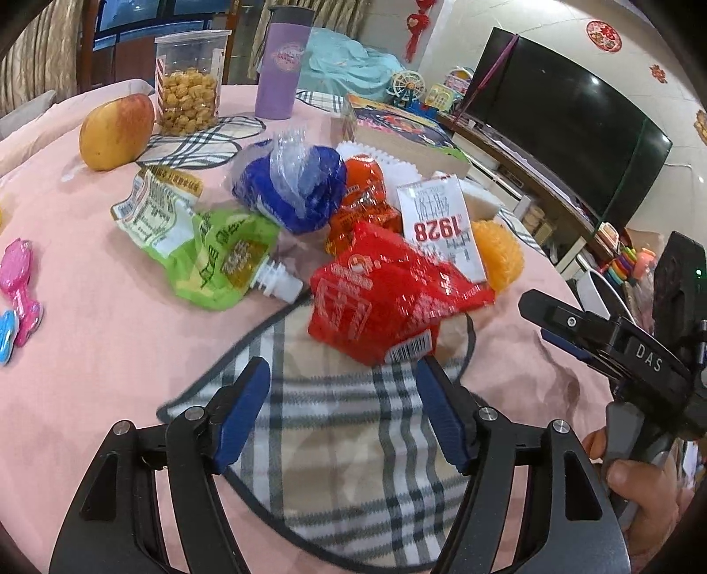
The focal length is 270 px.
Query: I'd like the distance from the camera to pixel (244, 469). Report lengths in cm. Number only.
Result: 9.4
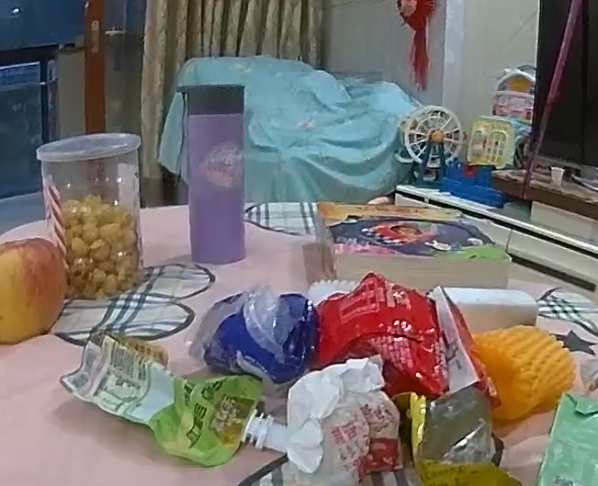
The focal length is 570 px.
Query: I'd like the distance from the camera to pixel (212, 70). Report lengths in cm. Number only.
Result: 256.3
